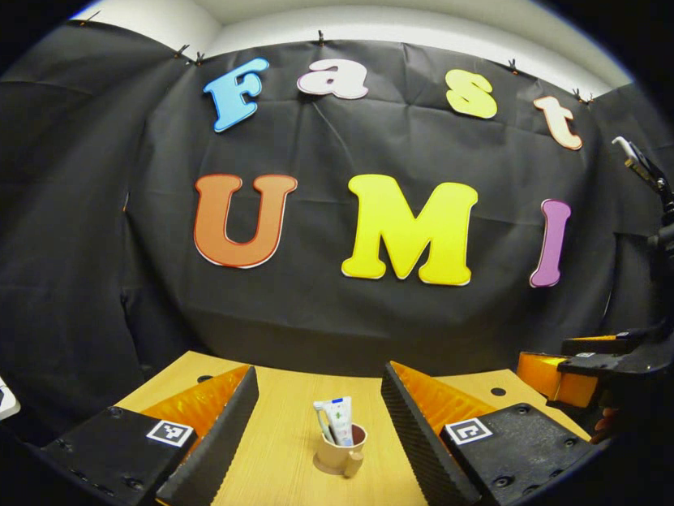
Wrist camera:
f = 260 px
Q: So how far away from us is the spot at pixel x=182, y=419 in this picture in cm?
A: approximately 7.1 centimetres
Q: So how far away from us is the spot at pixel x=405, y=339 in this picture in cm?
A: approximately 65.3 centimetres
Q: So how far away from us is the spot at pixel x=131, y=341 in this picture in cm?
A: approximately 62.7 centimetres
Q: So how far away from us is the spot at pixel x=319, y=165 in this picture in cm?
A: approximately 66.2 centimetres
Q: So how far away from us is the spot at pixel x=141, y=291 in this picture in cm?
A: approximately 64.1 centimetres
